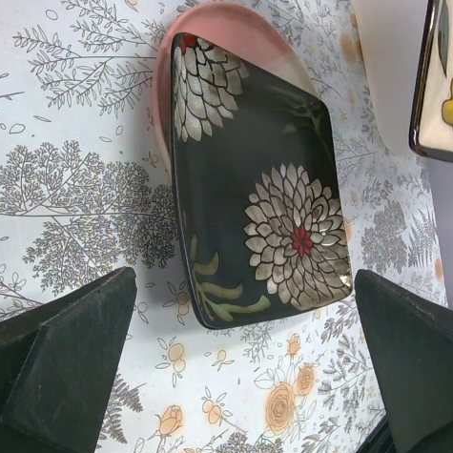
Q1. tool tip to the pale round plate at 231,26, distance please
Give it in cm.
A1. 25.1 cm

